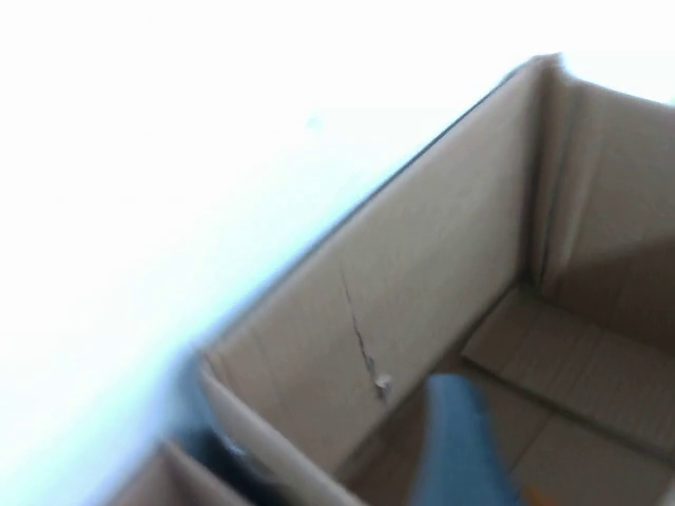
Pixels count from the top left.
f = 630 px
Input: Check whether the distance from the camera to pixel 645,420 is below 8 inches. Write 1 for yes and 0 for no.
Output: 0
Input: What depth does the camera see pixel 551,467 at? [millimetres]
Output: 398
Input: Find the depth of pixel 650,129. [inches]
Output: 14.2
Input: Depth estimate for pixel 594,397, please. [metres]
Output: 0.428
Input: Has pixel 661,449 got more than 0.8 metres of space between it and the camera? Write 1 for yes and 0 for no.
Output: 0
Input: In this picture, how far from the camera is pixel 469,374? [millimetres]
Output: 455
